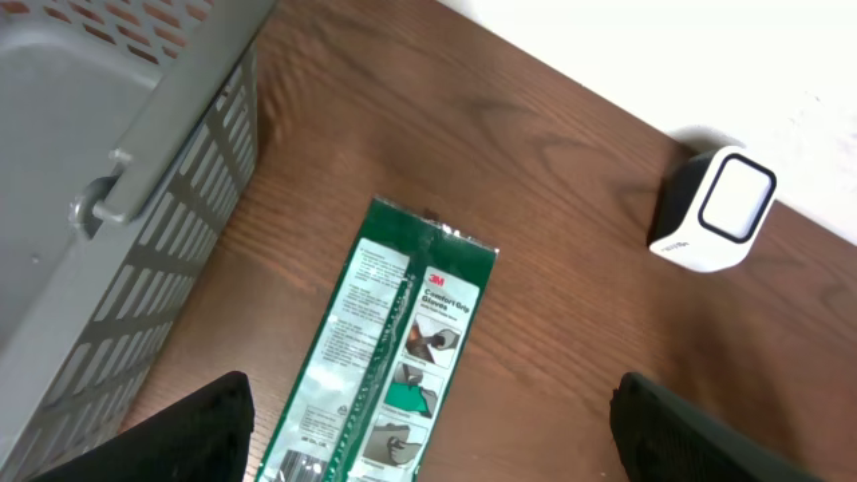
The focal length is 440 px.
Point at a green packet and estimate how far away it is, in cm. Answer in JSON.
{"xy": [370, 390], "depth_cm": 39.6}
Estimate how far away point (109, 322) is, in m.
0.20
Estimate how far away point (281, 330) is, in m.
0.40
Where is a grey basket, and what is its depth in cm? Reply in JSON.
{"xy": [129, 146], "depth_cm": 13.6}
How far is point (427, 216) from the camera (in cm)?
45.3
